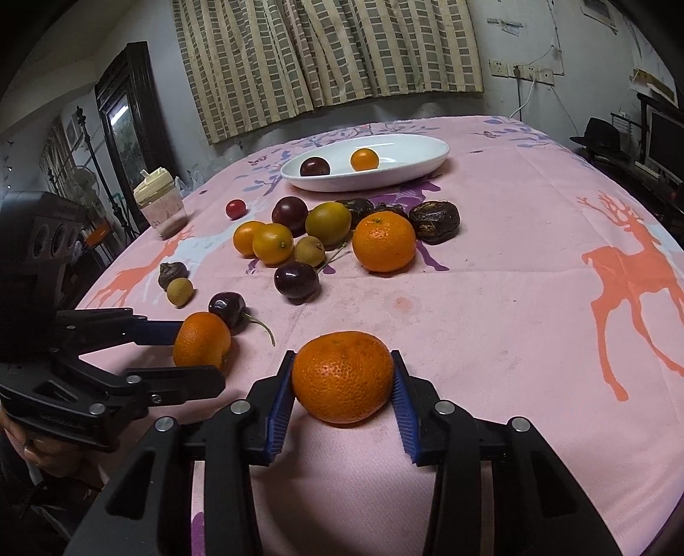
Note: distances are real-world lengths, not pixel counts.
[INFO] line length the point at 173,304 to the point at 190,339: 11.7 centimeters
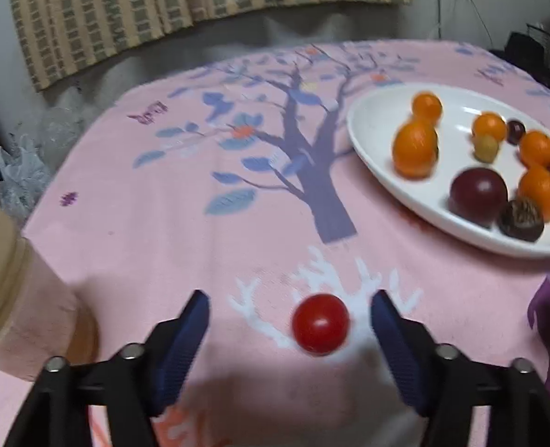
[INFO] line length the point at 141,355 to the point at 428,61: 60.8 centimeters
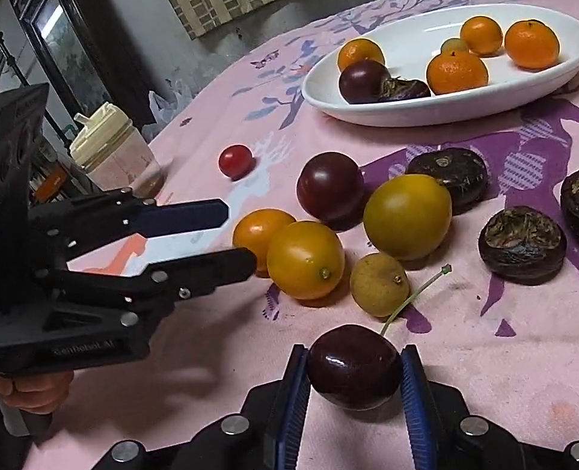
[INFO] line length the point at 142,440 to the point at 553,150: 27.8 centimeters
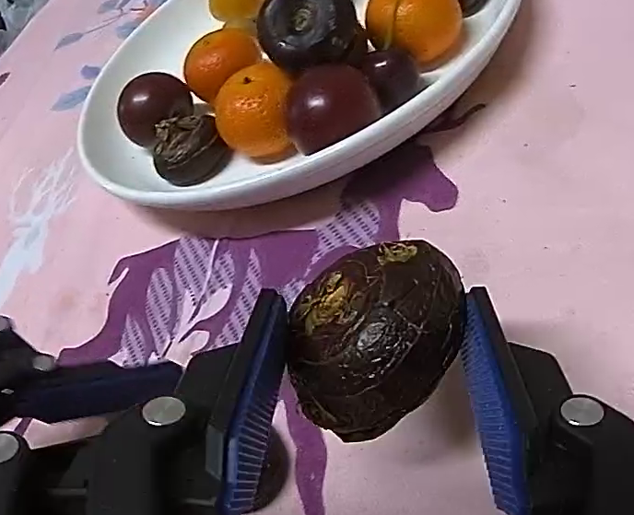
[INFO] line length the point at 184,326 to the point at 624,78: 20.4 centimeters
